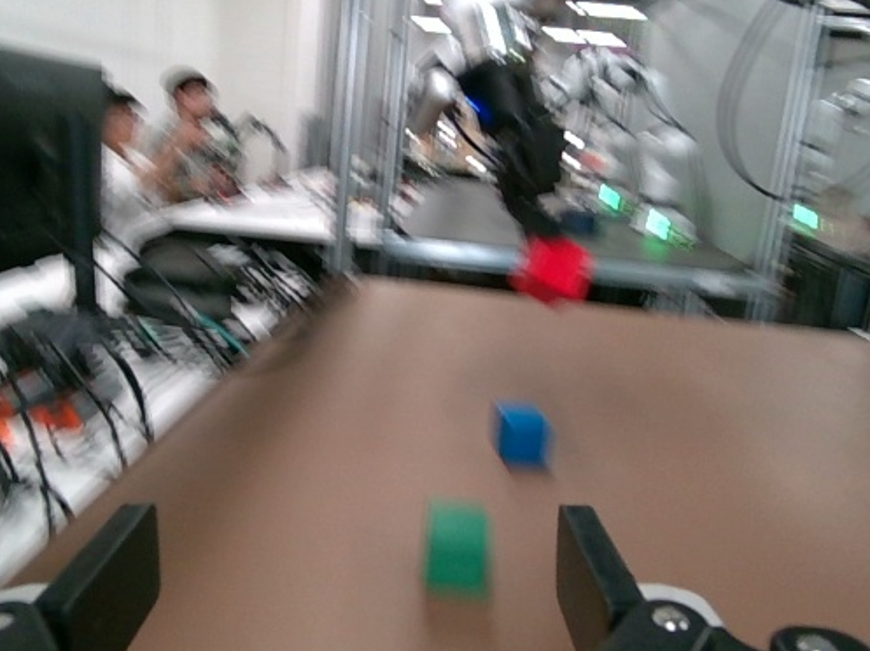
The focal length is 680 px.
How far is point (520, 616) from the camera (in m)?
0.517
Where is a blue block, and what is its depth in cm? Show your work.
Pixel: (520, 434)
Edges: (520, 469), (524, 405)
Span in the image = √((524 − 520)² + (469 − 405)²) = 64 px
Physical span ≈ 7.1 cm
Distance = focal length × physical span ÷ span in the image = 680 × 7.1 ÷ 64 = 75.4 cm
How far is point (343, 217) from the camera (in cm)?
153.6
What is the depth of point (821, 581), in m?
0.587
